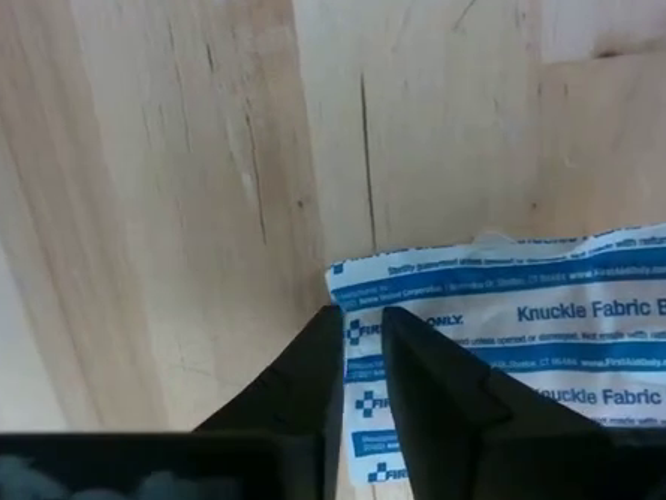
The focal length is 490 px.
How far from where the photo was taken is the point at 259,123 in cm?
9.5

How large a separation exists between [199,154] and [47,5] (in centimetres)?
3.9

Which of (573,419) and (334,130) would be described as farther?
(334,130)

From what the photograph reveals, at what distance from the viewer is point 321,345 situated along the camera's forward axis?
3.32 inches

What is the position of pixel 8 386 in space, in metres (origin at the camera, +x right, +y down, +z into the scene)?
(-0.077, 0.033, 0.114)

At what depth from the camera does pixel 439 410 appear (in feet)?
0.247

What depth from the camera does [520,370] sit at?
10.2 centimetres

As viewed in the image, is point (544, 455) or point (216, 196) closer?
point (544, 455)

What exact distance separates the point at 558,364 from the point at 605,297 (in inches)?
0.65

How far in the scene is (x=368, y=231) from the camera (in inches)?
3.92

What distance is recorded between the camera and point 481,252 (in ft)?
0.323

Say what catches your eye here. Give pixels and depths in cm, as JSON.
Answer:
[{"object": "knuckle fabric bandage packet", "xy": [570, 342], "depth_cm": 9.9}]

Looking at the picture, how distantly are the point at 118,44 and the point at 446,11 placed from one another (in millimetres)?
61

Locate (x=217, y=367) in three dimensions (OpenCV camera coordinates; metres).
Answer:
(-0.026, 0.027, 0.110)

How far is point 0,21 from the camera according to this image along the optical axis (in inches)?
3.59

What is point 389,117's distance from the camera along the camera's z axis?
0.306 ft
